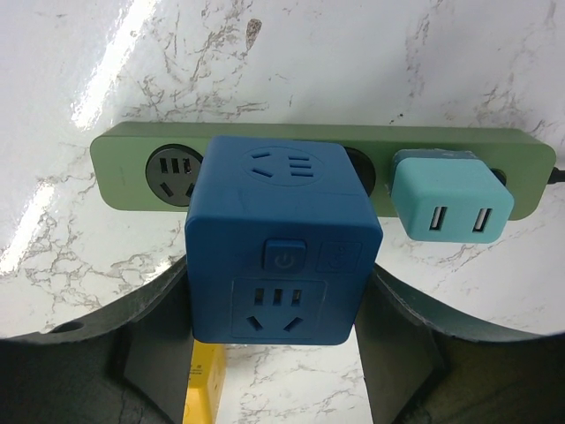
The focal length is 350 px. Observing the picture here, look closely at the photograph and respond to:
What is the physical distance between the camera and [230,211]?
3.91 inches

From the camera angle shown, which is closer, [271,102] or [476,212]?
[476,212]

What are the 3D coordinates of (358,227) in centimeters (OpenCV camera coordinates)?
(2.3, 0.4, 10.1)

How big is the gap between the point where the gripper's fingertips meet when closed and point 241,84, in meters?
0.105

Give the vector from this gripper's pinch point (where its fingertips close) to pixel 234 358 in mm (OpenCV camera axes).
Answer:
(-39, 108, 155)

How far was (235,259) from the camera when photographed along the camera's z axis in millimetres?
106

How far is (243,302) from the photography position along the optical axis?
0.116 metres

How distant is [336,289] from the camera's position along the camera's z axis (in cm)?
11.4

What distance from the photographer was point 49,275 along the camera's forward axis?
268 mm

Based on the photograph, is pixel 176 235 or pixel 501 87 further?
pixel 176 235

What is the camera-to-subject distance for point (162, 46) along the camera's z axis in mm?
186

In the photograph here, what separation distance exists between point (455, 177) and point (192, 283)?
0.378 feet

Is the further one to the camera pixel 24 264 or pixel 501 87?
pixel 24 264

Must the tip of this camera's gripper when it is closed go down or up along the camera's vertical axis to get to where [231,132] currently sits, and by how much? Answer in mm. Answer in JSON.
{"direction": "up", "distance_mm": 65}

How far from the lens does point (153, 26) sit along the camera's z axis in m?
0.182

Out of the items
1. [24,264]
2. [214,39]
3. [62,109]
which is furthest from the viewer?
[24,264]

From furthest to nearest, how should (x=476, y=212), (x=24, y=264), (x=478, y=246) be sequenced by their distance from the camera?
(x=24, y=264)
(x=478, y=246)
(x=476, y=212)

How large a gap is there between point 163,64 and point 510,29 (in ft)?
0.604

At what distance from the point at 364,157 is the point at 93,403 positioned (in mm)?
155

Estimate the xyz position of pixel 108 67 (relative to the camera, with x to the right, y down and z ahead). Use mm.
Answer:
(-97, -82, 193)

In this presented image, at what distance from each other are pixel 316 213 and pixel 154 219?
16.8cm

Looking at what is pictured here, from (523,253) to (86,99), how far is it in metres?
0.304

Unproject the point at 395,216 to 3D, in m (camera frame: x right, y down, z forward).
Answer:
(0.066, 0.002, 0.198)

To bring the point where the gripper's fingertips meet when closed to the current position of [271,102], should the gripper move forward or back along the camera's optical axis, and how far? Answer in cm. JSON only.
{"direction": "forward", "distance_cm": 4.9}

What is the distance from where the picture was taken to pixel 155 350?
0.296 ft

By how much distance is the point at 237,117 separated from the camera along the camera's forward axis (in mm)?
203
